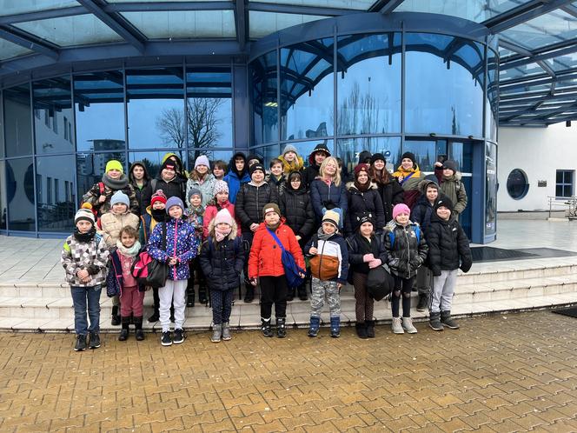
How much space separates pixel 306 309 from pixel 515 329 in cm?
271

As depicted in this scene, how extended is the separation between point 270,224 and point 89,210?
209 cm

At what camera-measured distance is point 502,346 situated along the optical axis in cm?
455

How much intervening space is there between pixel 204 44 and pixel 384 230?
7837mm

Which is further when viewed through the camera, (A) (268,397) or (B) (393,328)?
(B) (393,328)

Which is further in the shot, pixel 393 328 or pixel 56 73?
pixel 56 73

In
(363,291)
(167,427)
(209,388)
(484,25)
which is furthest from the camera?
(484,25)

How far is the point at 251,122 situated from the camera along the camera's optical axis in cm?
1082

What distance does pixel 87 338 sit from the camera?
4.82 meters

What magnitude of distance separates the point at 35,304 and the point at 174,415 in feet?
11.9

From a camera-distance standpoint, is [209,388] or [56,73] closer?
[209,388]

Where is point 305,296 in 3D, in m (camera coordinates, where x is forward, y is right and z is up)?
(5.73, 0.24, -1.15)

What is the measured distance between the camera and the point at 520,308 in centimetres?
593

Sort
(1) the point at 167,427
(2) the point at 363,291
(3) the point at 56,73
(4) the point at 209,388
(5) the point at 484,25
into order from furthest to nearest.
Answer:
(3) the point at 56,73 > (5) the point at 484,25 > (2) the point at 363,291 > (4) the point at 209,388 > (1) the point at 167,427

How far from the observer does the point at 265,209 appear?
193 inches

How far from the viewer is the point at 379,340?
187 inches

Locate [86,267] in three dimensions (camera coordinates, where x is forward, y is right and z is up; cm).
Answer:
(447, -225, -57)

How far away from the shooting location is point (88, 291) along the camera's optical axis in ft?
15.1

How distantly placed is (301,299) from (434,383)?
238 centimetres

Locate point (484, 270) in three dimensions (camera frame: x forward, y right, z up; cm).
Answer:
(671, 327, -91)

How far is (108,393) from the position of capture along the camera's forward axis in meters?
3.50

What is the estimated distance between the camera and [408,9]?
8.85 meters

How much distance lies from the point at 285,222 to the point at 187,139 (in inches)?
262
